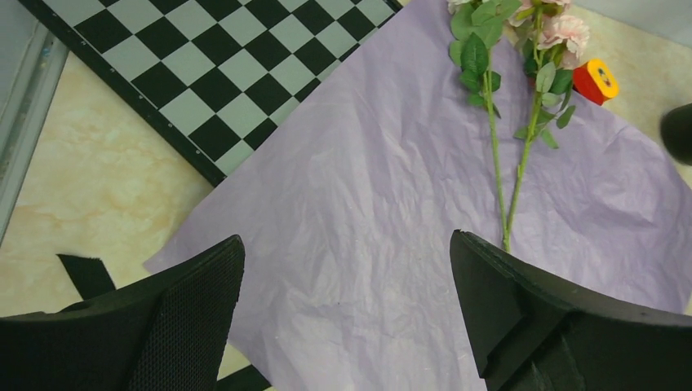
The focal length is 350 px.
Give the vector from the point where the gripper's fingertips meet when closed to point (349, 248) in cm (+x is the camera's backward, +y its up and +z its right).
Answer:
(-21.6, -3.6, -0.2)

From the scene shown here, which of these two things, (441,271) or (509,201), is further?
(509,201)

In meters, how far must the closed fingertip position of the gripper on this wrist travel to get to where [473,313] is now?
0.06

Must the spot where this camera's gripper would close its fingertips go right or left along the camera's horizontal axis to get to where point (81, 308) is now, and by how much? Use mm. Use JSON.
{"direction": "left", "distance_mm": 59}

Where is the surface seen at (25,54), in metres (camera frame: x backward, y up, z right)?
(-0.324, 0.131, -0.302)

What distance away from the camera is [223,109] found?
34.5cm

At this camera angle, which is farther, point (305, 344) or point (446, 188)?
point (446, 188)

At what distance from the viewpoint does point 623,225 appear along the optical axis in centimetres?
45.7

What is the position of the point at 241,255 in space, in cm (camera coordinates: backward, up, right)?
(-14.3, -2.4, -4.5)

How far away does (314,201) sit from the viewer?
0.35 metres

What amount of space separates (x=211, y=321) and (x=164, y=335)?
29mm

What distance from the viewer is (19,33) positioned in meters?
0.32

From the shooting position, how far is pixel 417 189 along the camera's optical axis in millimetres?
392

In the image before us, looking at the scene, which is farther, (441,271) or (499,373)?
(441,271)

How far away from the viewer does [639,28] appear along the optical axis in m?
0.60

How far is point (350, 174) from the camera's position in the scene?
0.36 m

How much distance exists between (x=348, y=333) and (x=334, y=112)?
0.22m

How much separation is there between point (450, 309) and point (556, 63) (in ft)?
1.17

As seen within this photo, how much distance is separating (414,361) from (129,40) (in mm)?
425

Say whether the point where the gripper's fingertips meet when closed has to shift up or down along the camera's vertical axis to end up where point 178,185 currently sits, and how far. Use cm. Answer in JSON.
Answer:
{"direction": "up", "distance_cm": 2.9}

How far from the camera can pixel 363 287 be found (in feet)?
1.18

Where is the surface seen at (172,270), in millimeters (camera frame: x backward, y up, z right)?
(-100, -21, -51)

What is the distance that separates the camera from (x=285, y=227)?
33.8 cm

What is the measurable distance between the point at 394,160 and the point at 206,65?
215mm

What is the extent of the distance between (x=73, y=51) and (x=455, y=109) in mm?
405

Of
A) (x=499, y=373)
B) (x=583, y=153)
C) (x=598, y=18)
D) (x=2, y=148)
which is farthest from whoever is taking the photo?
(x=598, y=18)

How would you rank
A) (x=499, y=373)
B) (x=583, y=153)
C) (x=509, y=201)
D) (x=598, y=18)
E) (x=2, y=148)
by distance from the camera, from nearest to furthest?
(x=499, y=373) < (x=2, y=148) < (x=509, y=201) < (x=583, y=153) < (x=598, y=18)
